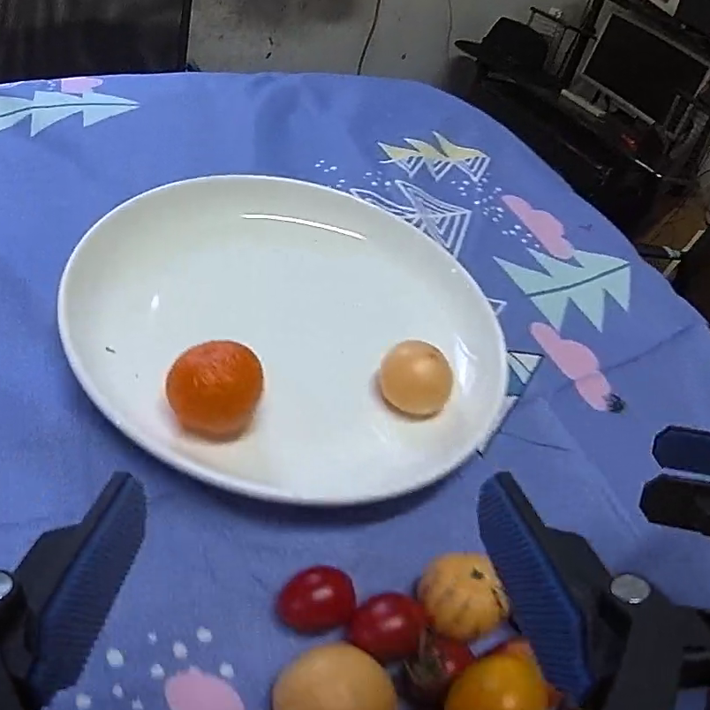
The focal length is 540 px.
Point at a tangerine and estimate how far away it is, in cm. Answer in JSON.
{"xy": [214, 385], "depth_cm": 23.6}
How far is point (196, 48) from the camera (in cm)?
126.1
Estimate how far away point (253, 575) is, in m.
0.217
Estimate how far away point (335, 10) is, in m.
1.314
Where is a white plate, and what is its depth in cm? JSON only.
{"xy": [298, 269], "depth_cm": 36.4}
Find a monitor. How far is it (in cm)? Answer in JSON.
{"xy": [636, 66], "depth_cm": 136.7}
